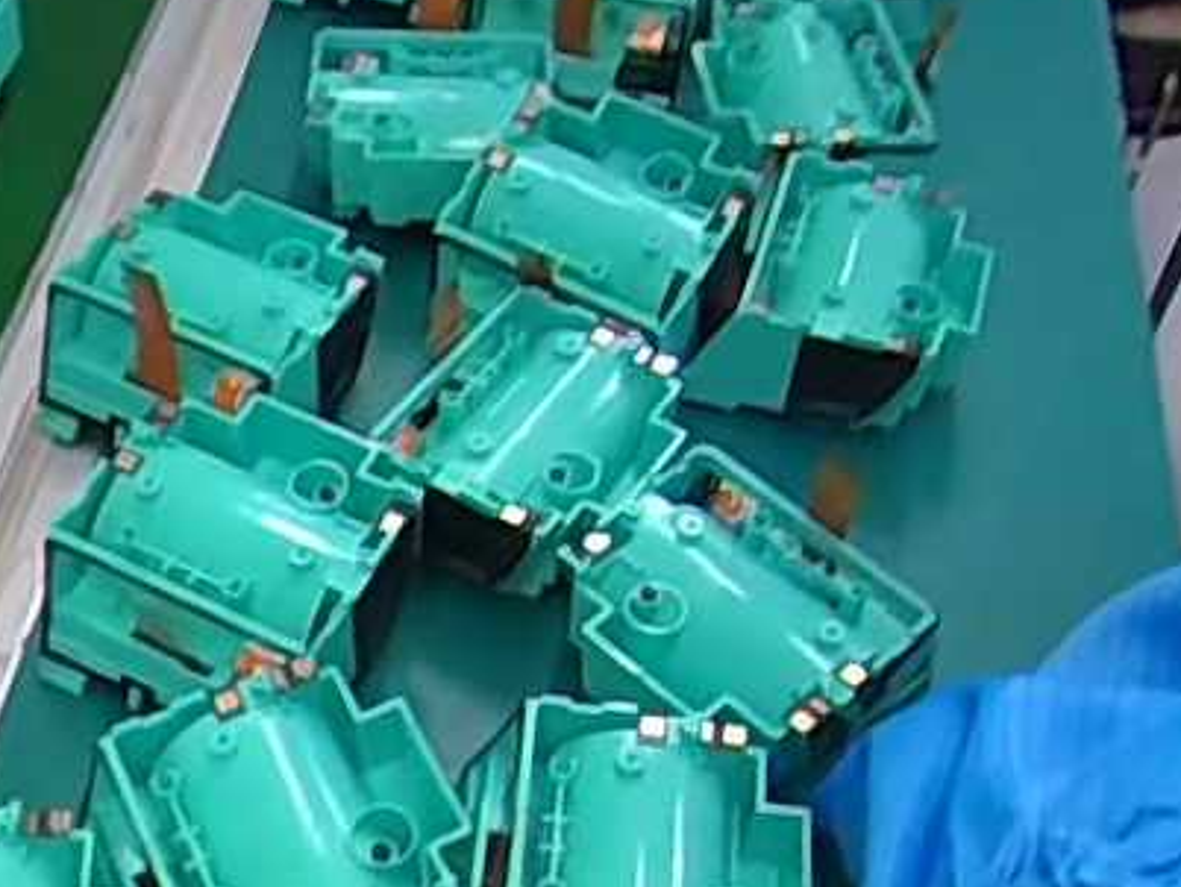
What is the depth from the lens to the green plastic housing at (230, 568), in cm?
40.8
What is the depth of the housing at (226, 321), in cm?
46.1
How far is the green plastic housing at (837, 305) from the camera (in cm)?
47.1
